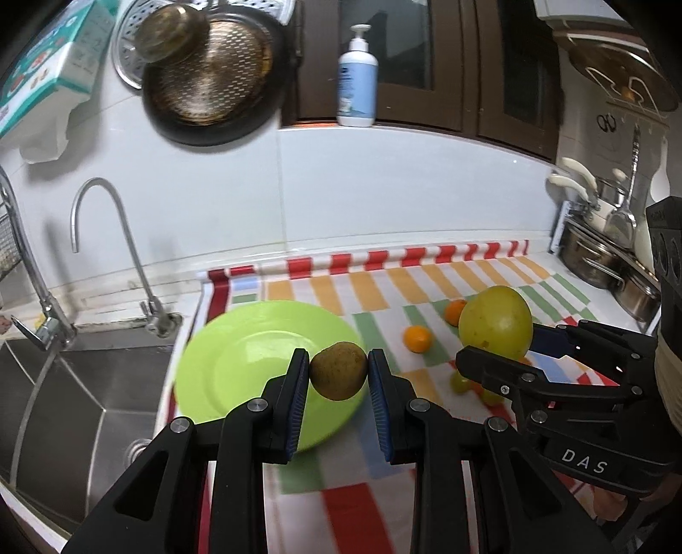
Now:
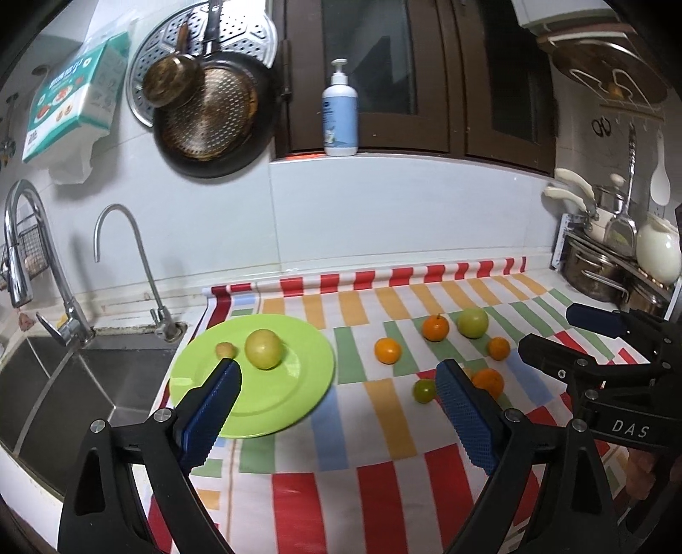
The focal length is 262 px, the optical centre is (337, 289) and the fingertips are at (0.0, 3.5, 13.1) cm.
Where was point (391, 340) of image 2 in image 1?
[420, 327]
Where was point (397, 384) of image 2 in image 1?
[432, 375]
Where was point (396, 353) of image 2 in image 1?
[427, 341]
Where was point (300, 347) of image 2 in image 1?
[321, 336]
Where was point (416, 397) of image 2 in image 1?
[454, 388]
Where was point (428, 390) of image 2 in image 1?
[465, 380]
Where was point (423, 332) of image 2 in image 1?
[446, 317]
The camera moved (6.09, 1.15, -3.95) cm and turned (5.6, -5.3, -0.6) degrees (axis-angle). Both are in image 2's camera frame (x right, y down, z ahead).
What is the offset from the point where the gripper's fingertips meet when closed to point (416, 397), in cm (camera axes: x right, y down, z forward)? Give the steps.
Match in image 1: (454, 388)
Lens distortion: too large to triangulate
Depth ≈ 26.5 cm
Right of the camera ≈ 8.7 cm
Down from the camera ≈ 12.0 cm
Offset = (right, down, depth) − fingertips = (8.7, 12.0, 26.5) − (0.0, 3.5, 13.1) = (8.7, 8.5, 13.4) cm
Between the fingers? no
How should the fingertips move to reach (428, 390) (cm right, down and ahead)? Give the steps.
Match in image 1: (465, 380)
Lens distortion: too large to triangulate
Depth ≈ 26.1 cm
Right of the camera ≈ 10.0 cm
Down from the camera ≈ 11.0 cm
Offset = (right, down, depth) − fingertips = (10.0, 11.0, 26.1) − (0.0, 3.5, 13.1) = (10.0, 7.5, 13.0) cm
Between the fingers? no
